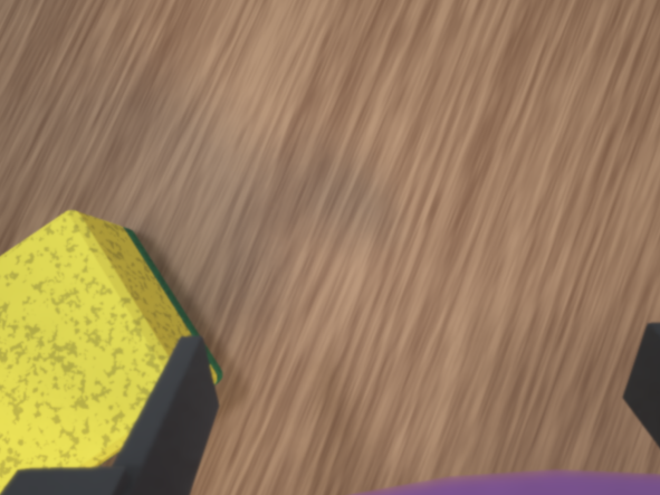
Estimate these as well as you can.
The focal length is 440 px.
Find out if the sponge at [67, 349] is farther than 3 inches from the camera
Yep

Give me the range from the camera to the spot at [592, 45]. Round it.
Around 6 inches

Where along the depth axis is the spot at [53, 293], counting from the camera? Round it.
Around 5 inches

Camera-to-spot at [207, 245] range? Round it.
Around 6 inches

